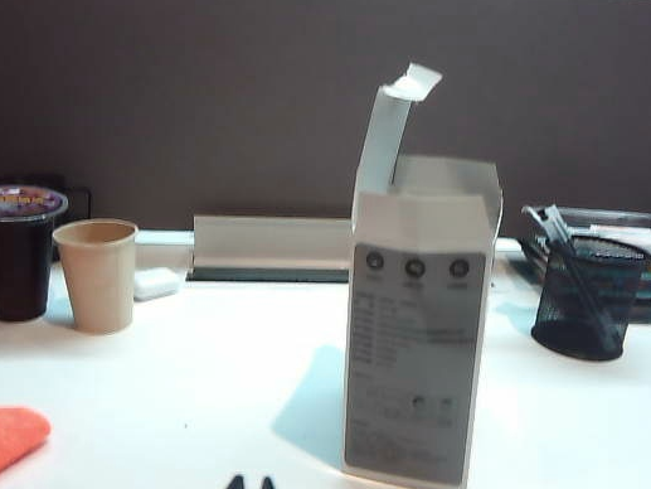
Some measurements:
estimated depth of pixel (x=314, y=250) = 75.3 cm
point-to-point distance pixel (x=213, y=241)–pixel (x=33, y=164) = 24.4 cm
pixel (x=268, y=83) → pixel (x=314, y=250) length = 21.7 cm
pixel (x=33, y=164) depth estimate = 71.9 cm
